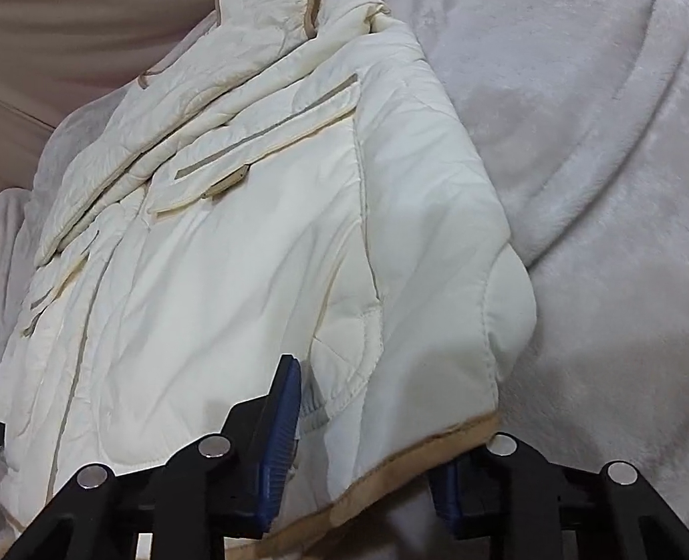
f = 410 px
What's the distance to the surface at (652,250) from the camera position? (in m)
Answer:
Its depth is about 0.102 m.
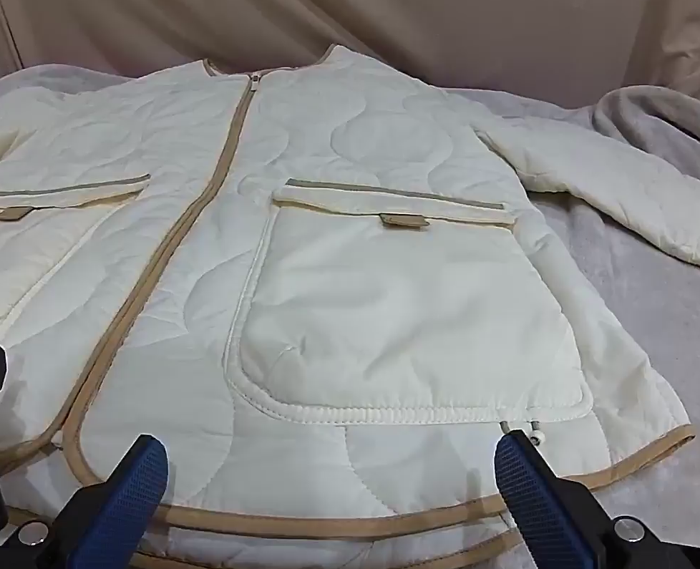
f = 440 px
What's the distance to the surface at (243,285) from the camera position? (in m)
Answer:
Its depth is about 0.205 m.
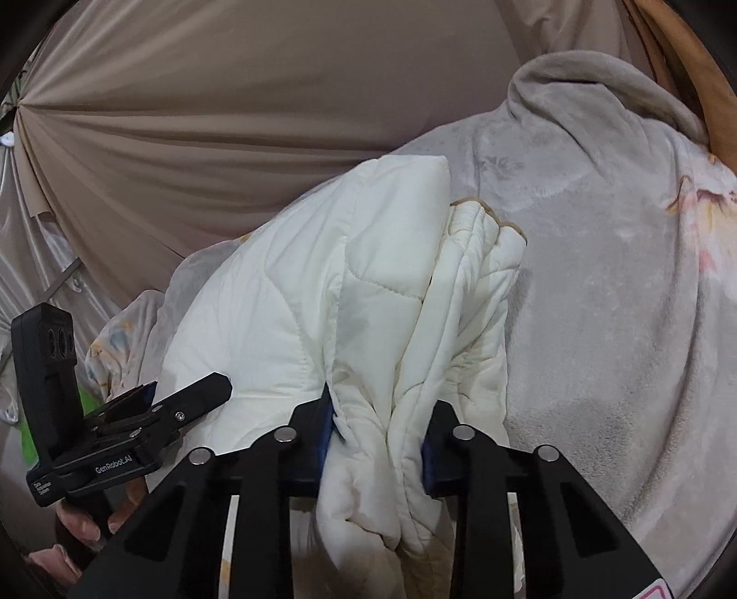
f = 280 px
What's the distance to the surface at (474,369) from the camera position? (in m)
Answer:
Its depth is about 0.133 m.
